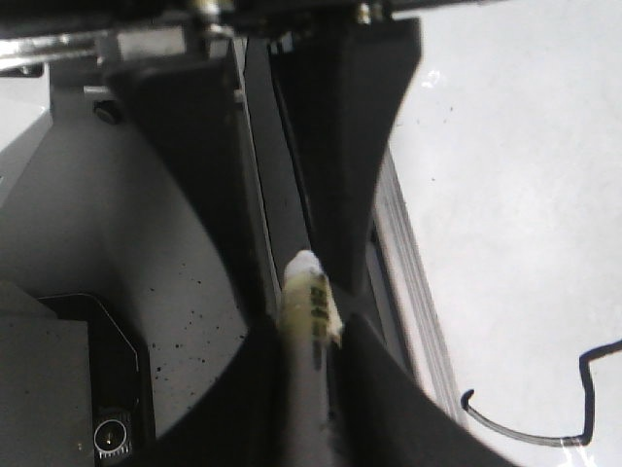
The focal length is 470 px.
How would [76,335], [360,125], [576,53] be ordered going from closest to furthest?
1. [360,125]
2. [576,53]
3. [76,335]

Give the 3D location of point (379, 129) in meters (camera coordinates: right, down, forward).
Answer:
(0.015, -0.022, 0.113)

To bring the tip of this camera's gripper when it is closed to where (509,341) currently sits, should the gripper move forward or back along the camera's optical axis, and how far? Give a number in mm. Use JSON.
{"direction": "forward", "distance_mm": 125}

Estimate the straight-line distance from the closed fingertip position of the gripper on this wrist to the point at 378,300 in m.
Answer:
0.17

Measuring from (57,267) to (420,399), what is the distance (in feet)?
3.82

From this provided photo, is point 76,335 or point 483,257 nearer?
point 483,257

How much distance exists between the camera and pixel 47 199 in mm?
1117

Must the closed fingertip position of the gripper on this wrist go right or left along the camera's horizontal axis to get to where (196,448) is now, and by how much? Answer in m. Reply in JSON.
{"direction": "left", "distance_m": 0.017}

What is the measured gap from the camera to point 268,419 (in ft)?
0.26

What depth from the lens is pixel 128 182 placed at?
3.876 ft

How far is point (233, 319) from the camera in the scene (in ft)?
3.62

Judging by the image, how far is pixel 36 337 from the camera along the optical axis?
0.79 m

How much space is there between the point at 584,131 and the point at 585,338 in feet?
0.34

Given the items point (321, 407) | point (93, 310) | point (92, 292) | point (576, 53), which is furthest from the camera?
point (92, 292)

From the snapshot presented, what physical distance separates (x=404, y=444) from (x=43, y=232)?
120.5cm

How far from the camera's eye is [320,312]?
0.12 meters

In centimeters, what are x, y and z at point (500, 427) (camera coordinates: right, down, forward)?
(9.1, 10.0, 23.6)

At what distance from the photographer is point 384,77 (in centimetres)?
10.7

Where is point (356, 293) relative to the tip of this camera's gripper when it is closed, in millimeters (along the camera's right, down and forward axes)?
(11, -12, 17)

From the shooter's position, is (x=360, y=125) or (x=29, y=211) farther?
(x=29, y=211)

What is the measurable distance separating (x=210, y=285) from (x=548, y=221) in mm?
971

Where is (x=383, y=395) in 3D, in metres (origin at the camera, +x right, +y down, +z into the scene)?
(0.011, 0.028, 0.079)

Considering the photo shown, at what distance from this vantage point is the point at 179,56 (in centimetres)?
8.6

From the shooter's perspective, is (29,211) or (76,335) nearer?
(76,335)

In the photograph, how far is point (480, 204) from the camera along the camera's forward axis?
263mm

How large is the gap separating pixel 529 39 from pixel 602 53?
38 mm

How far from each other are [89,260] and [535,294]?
3.508 feet
